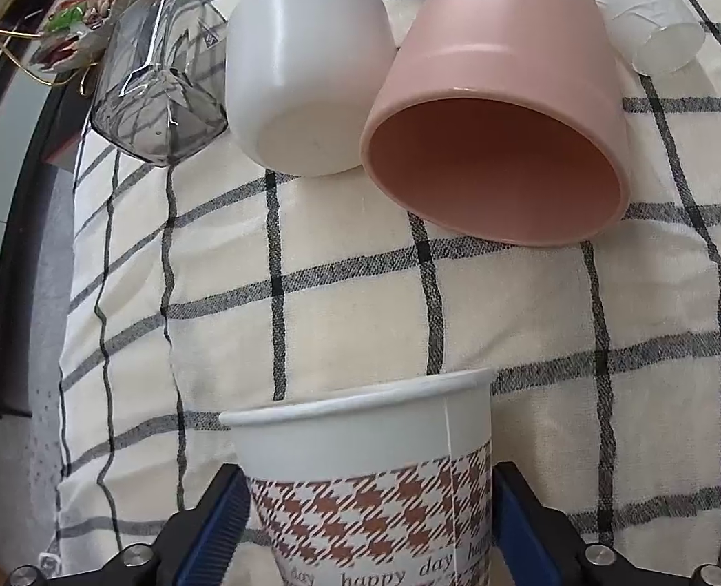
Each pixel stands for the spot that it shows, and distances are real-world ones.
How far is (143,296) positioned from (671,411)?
233mm

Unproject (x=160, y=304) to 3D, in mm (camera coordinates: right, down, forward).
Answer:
(-97, 3, 192)

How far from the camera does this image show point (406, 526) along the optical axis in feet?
0.240

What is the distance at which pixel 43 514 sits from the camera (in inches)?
37.32

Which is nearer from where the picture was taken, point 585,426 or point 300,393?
point 585,426

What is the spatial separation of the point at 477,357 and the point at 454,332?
1.1 centimetres

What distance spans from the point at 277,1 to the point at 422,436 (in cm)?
15.1

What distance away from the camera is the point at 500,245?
14.0 cm

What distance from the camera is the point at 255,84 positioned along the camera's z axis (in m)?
0.130

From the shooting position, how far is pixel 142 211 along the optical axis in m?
0.216

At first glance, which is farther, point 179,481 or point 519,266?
point 179,481

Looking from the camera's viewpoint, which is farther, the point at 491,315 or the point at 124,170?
the point at 124,170

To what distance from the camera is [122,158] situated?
24.1cm

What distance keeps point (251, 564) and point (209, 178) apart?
180 mm

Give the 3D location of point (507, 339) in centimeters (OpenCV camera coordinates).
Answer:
(4.8, 1.4, 13.2)

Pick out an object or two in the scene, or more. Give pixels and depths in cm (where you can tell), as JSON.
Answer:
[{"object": "clear square glass", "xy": [157, 81]}, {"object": "checked cloth", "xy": [704, 370], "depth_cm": 10.4}, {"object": "paper cup", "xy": [371, 548], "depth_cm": 7.2}, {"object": "pink cup", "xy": [505, 109]}]

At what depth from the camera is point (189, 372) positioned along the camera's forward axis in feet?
0.577

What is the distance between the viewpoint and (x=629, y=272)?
12.1 centimetres
